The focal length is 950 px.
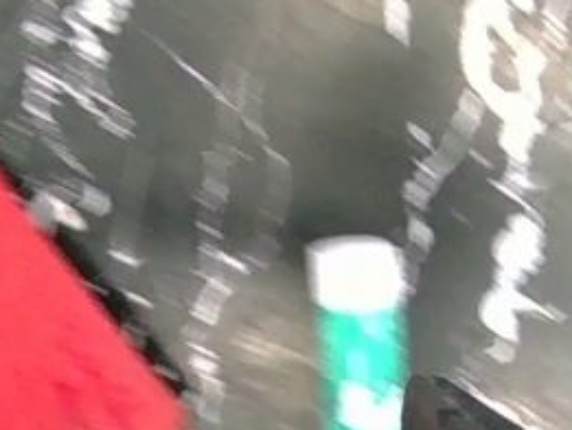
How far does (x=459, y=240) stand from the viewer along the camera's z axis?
231 mm

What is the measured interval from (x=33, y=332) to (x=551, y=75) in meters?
0.14

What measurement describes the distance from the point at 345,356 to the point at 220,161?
0.186ft

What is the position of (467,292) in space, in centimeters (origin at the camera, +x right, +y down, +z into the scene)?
(4.3, 1.9, 23.3)

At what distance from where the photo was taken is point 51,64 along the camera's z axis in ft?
0.77

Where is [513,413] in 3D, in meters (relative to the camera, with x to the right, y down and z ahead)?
(0.056, 0.049, 0.236)

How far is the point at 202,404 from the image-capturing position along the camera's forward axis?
245 mm

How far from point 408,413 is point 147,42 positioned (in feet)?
0.41

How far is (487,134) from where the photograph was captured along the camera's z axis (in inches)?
8.90

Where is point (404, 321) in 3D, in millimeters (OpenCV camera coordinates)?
(28, 26, 236)

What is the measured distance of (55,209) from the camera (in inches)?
9.52

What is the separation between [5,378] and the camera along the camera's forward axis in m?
0.25

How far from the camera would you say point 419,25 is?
22.4 centimetres

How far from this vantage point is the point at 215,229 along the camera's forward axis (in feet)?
0.78

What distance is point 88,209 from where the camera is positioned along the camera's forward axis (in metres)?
0.24
